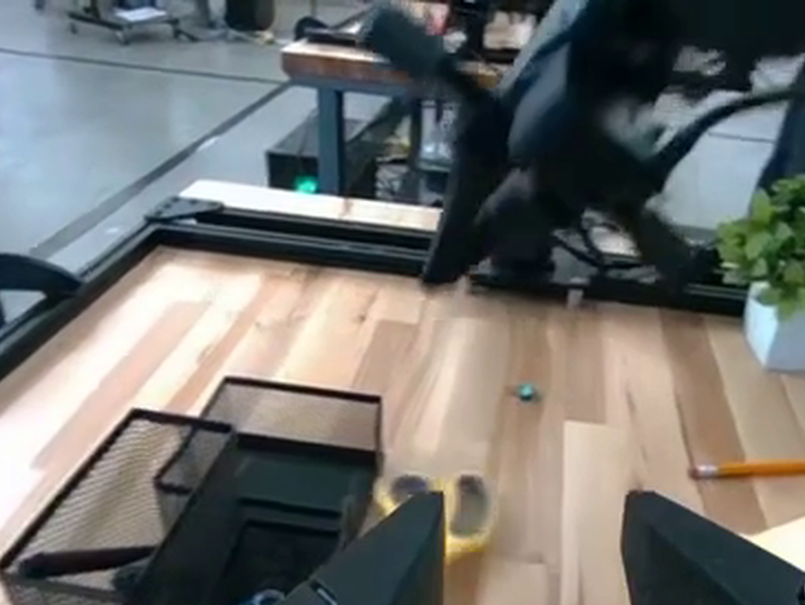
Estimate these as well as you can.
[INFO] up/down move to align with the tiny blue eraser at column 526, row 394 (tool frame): 5.0 inches down
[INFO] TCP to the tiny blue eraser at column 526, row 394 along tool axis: 16.9 inches
